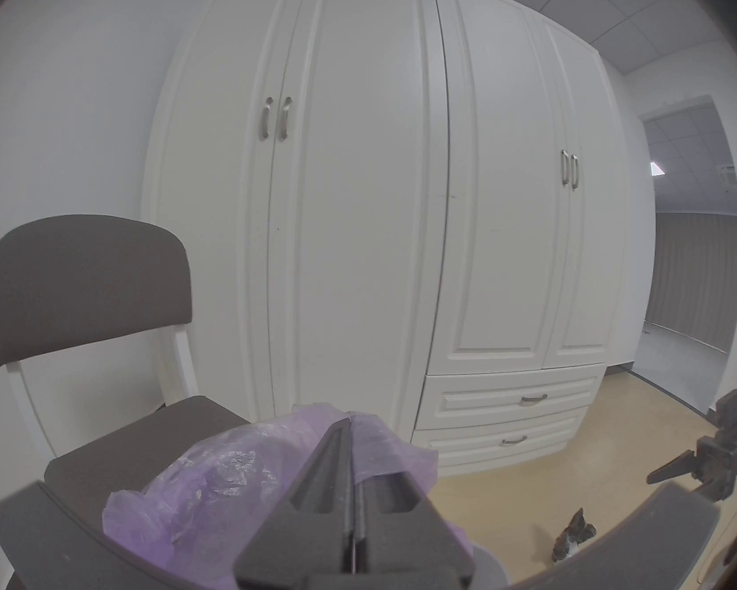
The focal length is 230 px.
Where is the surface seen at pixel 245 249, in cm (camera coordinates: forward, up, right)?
(47.9, 10.8, -28.2)

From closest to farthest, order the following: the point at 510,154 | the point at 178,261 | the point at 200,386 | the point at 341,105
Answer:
the point at 178,261 → the point at 341,105 → the point at 510,154 → the point at 200,386

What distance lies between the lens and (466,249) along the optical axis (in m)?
0.52

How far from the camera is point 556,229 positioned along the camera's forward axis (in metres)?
0.53

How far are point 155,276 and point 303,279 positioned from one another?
0.996 ft

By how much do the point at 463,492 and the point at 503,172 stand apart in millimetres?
980

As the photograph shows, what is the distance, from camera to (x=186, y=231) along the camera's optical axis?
0.46m

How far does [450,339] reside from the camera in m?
0.56

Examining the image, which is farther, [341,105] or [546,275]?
[546,275]

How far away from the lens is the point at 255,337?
519mm

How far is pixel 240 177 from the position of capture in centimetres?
44.9

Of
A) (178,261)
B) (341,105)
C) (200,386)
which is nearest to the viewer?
(178,261)

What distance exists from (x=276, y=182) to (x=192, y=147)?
0.26 meters

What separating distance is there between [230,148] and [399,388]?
0.73m

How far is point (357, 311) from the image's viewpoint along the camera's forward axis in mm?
526

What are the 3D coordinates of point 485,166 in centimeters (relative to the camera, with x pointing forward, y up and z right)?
(48.6, 31.1, 28.5)

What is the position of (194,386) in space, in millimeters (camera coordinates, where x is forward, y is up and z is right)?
(397, -199, -379)

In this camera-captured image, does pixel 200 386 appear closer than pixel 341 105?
No

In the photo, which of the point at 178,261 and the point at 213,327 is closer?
the point at 178,261

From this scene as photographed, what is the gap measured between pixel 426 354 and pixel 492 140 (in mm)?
565

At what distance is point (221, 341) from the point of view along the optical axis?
51.4 cm

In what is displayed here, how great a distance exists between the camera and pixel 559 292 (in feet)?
1.85

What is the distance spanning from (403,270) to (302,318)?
25.7cm
